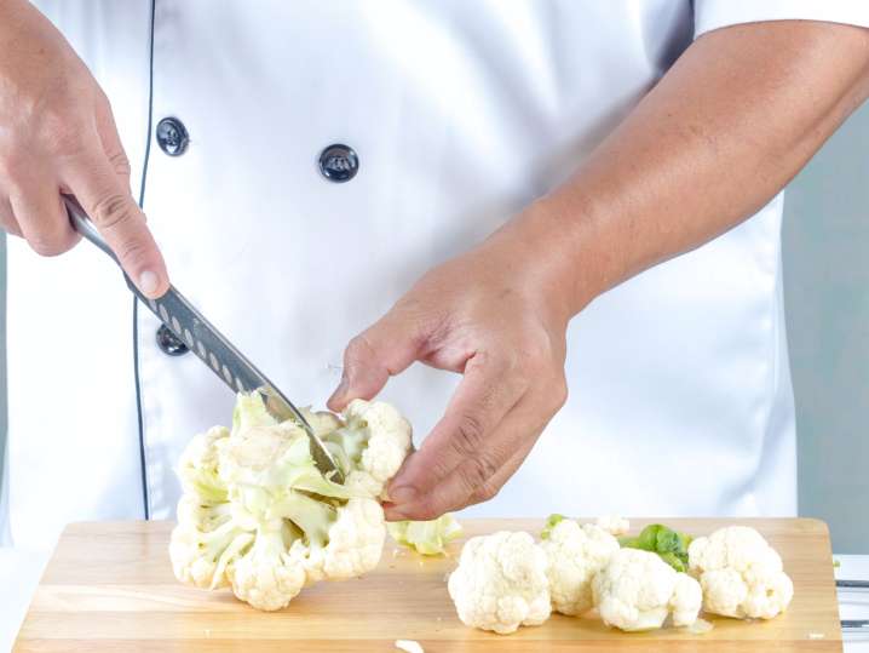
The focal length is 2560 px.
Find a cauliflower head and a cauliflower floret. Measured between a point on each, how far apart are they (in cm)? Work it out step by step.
Cauliflower head: at (283, 500), depth ~ 128.9 cm
Cauliflower floret: at (740, 574), depth ~ 128.1 cm
Difference in the image plane ~ 23.1 cm
Depth difference = 128.9 - 128.1 = 0.8 cm
Distance = sqrt(difference in the image plane**2 + depth difference**2) = sqrt(23.1**2 + 0.8**2) = 23.1 cm
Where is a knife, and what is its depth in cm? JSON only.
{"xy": [211, 345], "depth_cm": 127.1}
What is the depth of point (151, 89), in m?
1.386
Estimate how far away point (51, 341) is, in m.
1.464
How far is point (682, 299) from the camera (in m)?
1.439
